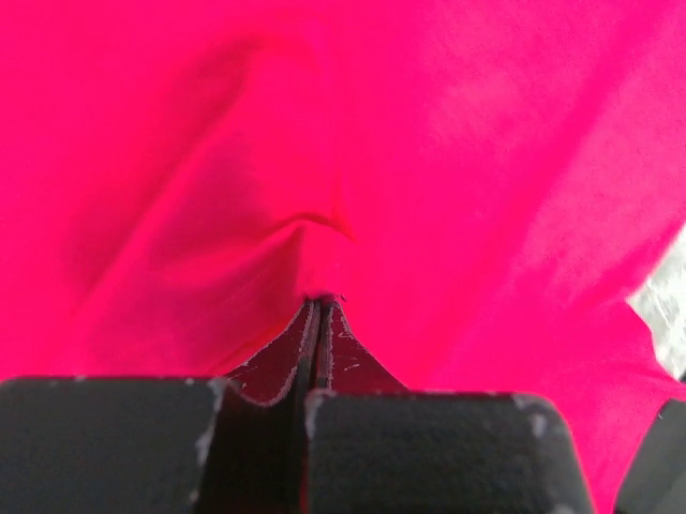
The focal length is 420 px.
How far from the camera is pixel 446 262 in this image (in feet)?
0.659

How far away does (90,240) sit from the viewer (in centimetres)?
14.9

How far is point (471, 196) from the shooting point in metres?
0.195

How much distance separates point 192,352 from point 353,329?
0.071 m

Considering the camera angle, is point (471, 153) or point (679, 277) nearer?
point (471, 153)

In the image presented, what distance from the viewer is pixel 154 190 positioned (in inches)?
5.94

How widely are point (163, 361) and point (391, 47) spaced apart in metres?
0.153

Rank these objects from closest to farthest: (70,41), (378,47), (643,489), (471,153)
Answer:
1. (70,41)
2. (378,47)
3. (471,153)
4. (643,489)

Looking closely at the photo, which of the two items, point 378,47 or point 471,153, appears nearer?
point 378,47

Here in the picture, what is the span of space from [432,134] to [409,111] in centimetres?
1.4

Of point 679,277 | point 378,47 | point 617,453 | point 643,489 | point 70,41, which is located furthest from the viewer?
point 643,489

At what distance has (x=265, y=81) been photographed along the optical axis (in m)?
0.151

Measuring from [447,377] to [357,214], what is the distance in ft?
0.328

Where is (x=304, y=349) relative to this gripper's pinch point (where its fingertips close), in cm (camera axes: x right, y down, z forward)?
(-0.2, 0.3, -5.3)

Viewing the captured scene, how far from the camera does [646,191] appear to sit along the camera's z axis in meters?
0.234

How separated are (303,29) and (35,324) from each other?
5.64 inches

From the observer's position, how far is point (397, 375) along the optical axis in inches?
8.22

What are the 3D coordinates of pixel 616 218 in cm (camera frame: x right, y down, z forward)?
(15.3, -2.3, 23.1)

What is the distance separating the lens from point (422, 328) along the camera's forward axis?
207mm

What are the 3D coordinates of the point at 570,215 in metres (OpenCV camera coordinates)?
(0.121, -0.023, 0.219)

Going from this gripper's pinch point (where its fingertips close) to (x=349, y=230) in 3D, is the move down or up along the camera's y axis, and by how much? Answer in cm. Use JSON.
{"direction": "up", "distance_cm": 3.0}

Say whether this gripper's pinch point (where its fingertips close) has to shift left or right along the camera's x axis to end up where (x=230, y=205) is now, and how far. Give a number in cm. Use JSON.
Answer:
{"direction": "left", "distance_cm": 3.6}

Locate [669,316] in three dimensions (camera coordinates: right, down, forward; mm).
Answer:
(217, 37, 274)

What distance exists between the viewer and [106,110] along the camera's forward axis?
13.9cm

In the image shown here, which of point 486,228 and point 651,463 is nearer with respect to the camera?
point 486,228

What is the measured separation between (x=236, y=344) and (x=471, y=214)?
0.121m

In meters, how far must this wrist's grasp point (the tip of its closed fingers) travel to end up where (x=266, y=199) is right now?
0.049
